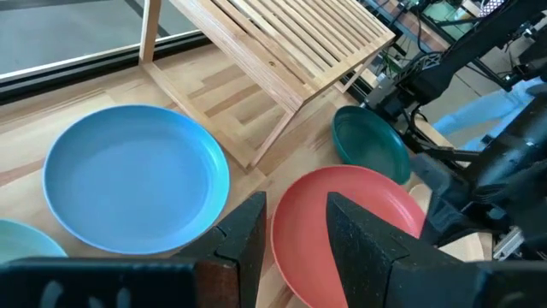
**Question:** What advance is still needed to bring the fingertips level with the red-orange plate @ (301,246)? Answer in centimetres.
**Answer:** 21.7 centimetres

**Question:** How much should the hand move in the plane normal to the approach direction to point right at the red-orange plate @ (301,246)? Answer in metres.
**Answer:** 0.024 metres to the right, 0.190 metres down

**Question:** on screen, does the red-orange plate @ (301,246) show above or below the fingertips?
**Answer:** below

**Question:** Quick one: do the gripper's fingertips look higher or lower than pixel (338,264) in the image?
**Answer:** higher

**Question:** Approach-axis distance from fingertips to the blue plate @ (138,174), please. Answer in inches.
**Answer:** 8.8 inches

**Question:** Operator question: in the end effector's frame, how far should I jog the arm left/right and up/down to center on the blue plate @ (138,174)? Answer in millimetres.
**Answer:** 185 millimetres to the left, 85 millimetres down

